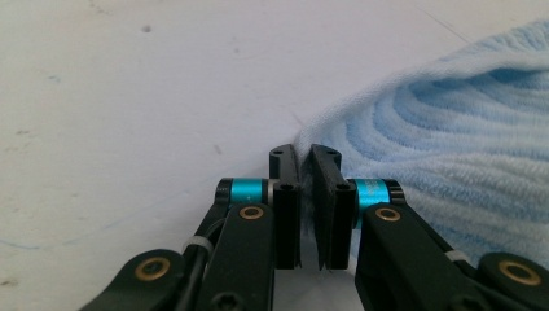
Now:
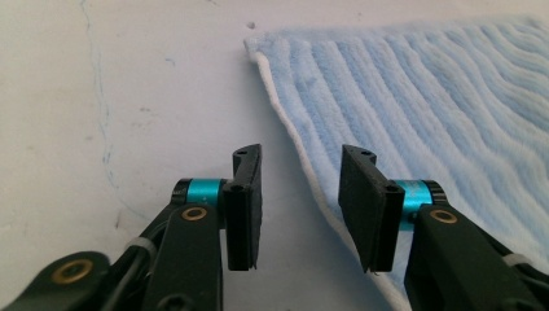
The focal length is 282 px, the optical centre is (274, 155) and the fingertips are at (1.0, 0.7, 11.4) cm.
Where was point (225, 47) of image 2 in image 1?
[119, 54]
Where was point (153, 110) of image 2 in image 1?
[32, 132]
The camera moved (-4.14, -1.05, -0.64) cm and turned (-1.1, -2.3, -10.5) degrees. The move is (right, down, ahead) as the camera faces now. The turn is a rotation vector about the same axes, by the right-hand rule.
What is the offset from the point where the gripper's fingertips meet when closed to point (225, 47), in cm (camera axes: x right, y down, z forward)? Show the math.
Same point in image 1: (119, 54)
Lens distortion: small
Corrected for the turn = (119, 54) rotated by (1.1, 2.3, 10.5) degrees = (153, 25)
Shift in x = 153 − 225 = -72 px
Pixels from centre = 153 − 274 = -121 px
Depth = (focal length × move right − pixels from centre × move ahead) / shift = (282 × (-4.14) − (-121) × (-0.64)) / (-72) = (-1167.48 − 77.44) / (-72) = -1244.92 / (-72) = 17.3 cm
Right of the camera = (x − centre x) × depth / focal length = (225 − 274) × 17.3 / 282 = -3.0 cm
Down from the camera = (y − centre y) × depth / focal length = (47 − 155) × 17.3 / 282 = -6.6 cm
From the fingertips = (right, down, depth) − fingertips = (-3.0, -6.6, 17.3) − (1.0, 0.7, 11.4) = (-4.0, -7.3, 5.9) cm
Between the fingers? no
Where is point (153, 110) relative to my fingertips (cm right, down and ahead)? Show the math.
Same point in image 1: (32, 132)
Lens distortion: small
Corrected for the turn = (32, 132) rotated by (1.1, 2.3, 10.5) degrees = (59, 86)
Shift in x = 59 − 153 = -94 px
Pixels from centre = 59 − 274 = -215 px
Depth = (focal length × move right − pixels from centre × move ahead) / shift = (282 × (-4.14) − (-215) × (-0.64)) / (-94) = (-1167.48 − 137.6) / (-94) = -1305.08 / (-94) = 13.9 cm
Right of the camera = (x − centre x) × depth / focal length = (153 − 274) × 13.9 / 282 = -6.0 cm
Down from the camera = (y − centre y) × depth / focal length = (110 − 155) × 13.9 / 282 = -2.2 cm
From the fingertips = (right, down, depth) − fingertips = (-6.0, -2.2, 13.9) − (1.0, 0.7, 11.4) = (-7.0, -2.9, 2.5) cm
Between the fingers? no
